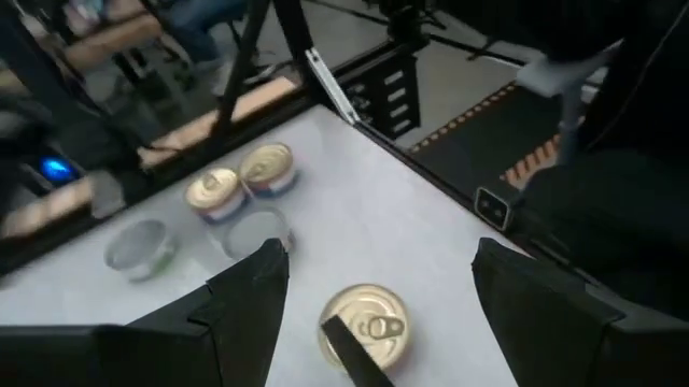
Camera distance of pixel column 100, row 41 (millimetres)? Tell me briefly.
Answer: Estimated at 1575 mm.
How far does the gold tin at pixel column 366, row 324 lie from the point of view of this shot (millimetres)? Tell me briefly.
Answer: About 337 mm.
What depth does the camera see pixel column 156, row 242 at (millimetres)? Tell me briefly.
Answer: Roughly 483 mm from the viewpoint.
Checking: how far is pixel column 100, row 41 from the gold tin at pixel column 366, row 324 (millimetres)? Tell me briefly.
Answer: The distance is about 1884 mm.
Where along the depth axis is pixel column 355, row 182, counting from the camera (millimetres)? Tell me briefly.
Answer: Approximately 519 mm.
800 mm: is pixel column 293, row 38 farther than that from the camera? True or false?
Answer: False
